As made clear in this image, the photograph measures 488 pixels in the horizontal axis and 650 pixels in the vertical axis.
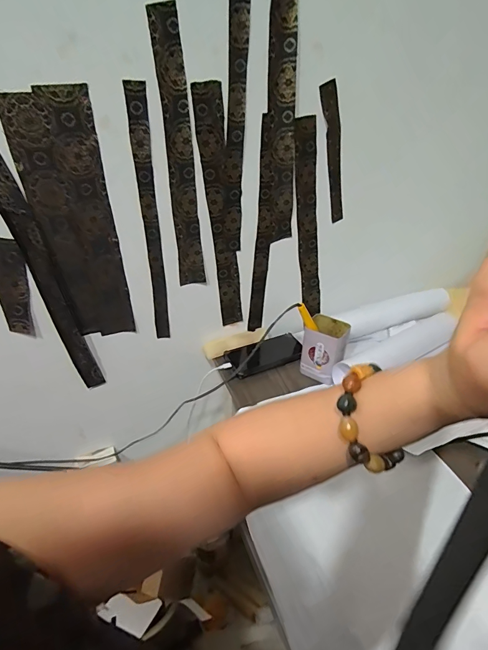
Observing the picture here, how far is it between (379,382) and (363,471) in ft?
1.116

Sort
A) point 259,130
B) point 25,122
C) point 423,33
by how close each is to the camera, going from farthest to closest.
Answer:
1. point 423,33
2. point 259,130
3. point 25,122

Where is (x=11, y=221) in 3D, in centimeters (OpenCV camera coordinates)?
(-34.6, -15.4, 53.3)

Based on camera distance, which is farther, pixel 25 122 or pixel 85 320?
pixel 85 320

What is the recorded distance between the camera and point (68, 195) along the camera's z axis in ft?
1.763

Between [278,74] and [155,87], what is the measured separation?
190mm

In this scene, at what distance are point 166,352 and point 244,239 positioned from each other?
0.927 feet

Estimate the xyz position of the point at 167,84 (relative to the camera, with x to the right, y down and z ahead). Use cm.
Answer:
(-10.8, -34.0, 50.0)

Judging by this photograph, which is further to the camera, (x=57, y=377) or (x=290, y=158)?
(x=57, y=377)

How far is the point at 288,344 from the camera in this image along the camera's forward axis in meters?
0.846

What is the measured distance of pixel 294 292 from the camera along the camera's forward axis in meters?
0.804

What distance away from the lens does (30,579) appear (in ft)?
0.657

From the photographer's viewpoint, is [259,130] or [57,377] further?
[57,377]

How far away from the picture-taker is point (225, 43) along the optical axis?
0.496 meters

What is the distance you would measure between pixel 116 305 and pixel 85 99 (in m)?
0.329

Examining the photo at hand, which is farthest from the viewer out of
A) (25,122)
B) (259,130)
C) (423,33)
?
(423,33)

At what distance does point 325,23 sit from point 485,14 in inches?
14.24

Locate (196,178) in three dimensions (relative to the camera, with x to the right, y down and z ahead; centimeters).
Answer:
(-7.9, -24.2, 59.2)

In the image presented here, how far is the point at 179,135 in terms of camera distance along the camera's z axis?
0.542m

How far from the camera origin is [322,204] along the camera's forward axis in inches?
27.74

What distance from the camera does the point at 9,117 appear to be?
461 millimetres

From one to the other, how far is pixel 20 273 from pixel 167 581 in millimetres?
680

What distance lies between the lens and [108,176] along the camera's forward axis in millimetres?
538
